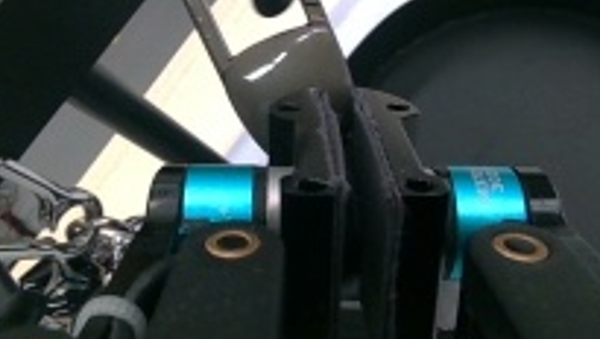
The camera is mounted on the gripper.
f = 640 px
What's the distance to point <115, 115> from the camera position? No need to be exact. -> In camera coordinates, point <115, 115> has a depth of 16 cm.
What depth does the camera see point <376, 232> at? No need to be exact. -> Point <376, 232> lies at roughly 9 cm from the camera.
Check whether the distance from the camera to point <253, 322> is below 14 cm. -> yes
